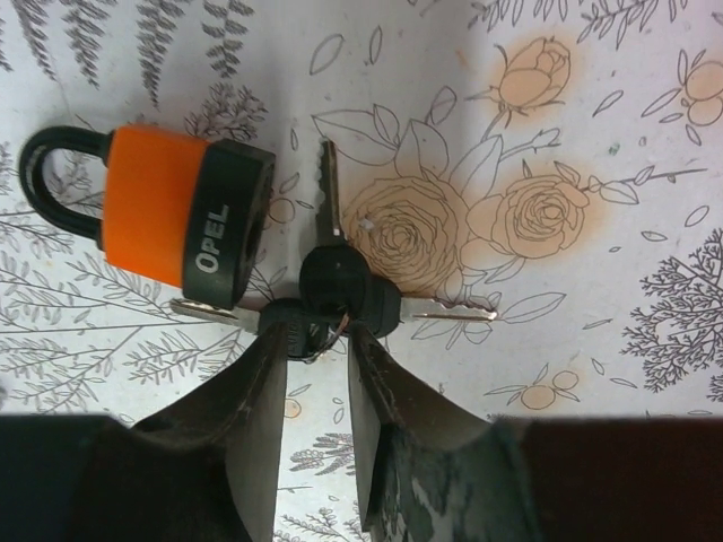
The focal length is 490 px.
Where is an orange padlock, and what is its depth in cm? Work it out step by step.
Pixel: (176, 232)
Edges: (122, 267), (157, 128)
Size in the image = √((157 − 122)² + (267 − 128)²) = 143 px
Physical size ≈ 4.1 cm
Distance = focal length × physical size / size in the image = 490 × 4.1 / 143 = 14.0 cm
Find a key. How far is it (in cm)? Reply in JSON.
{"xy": [333, 273], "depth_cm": 15.0}
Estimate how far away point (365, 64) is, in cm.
13.2
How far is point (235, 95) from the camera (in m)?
0.138
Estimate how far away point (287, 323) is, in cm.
15.7
